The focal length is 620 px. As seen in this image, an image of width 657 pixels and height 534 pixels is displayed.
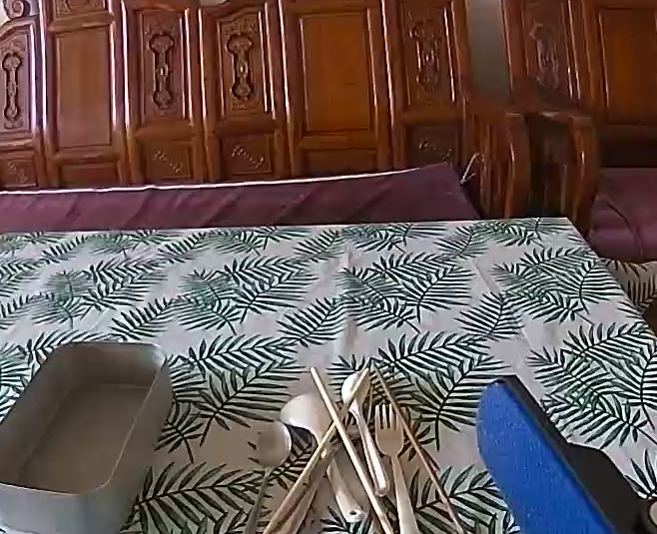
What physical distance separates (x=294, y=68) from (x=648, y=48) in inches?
38.42

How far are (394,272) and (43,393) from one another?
46.5 centimetres

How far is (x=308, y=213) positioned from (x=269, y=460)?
0.875 meters

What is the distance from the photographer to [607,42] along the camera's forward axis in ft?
4.724

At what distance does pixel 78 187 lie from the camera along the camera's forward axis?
1637 mm

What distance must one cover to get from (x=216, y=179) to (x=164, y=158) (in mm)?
157

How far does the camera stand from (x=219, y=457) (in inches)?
19.97

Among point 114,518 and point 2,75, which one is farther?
point 2,75

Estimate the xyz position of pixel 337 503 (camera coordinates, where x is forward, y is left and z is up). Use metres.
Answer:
(0.458, -0.012, -0.185)

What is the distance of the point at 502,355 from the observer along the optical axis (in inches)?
24.65

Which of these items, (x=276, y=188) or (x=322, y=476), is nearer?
(x=322, y=476)

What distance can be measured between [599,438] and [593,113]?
1.210 m

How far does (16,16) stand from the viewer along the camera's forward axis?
5.069 feet

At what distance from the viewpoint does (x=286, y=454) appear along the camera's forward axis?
0.506 metres

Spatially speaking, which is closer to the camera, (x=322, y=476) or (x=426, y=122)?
(x=322, y=476)

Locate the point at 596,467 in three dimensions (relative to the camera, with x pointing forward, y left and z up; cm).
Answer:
(9.2, -4.6, -3.4)

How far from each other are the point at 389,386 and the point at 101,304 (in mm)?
415

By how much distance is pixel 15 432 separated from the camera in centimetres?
47.7

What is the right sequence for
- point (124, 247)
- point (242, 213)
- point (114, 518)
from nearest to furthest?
1. point (114, 518)
2. point (124, 247)
3. point (242, 213)

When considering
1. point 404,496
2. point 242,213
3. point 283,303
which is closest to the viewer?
point 404,496

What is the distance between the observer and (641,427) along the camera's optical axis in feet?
1.642

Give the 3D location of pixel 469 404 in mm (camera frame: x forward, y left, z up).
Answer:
(560, -135, -129)

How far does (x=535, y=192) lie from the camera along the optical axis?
108.1 cm
